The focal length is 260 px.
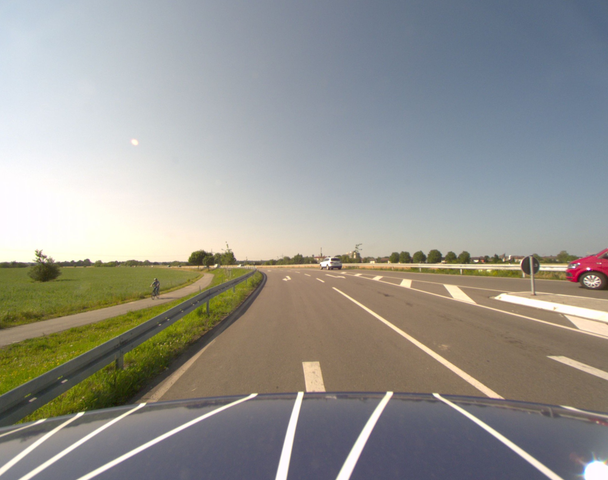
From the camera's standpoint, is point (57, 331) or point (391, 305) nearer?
point (391, 305)

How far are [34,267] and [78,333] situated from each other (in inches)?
2520

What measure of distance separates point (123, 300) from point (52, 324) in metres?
9.19

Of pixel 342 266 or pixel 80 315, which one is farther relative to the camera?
pixel 342 266

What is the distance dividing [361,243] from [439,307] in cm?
3696

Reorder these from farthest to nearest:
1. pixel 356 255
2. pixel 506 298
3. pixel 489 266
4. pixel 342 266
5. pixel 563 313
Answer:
pixel 356 255
pixel 342 266
pixel 489 266
pixel 506 298
pixel 563 313

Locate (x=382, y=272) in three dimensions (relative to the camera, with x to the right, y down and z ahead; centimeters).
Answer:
(738, 311, 2469)

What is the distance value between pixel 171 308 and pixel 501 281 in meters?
18.7

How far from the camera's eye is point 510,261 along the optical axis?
1578 cm

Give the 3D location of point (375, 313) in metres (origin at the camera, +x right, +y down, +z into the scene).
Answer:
(2.11, 2.18, 7.63)

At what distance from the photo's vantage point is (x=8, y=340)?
854 cm

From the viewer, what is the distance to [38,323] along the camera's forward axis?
11804 mm

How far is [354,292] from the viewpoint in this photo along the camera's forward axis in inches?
475

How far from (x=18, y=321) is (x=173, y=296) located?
476 inches

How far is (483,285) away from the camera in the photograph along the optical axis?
43.2 ft

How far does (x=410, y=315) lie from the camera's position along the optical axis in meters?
7.24

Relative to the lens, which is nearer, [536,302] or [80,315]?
[536,302]

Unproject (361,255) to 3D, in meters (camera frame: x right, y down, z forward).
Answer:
(9.90, 2.75, 45.32)

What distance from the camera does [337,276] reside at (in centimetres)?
2192

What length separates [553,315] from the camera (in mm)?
6645

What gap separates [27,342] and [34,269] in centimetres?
6318

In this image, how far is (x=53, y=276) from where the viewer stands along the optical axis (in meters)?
53.4

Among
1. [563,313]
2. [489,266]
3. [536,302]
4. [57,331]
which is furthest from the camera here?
[489,266]
